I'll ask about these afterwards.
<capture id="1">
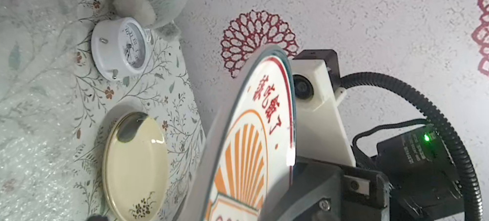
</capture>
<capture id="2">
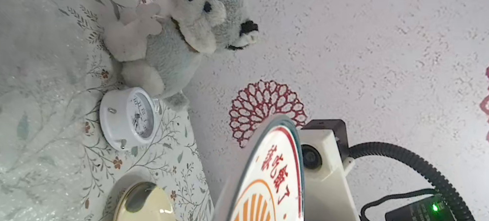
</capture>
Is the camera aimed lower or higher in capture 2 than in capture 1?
higher
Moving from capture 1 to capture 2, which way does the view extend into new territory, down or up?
up
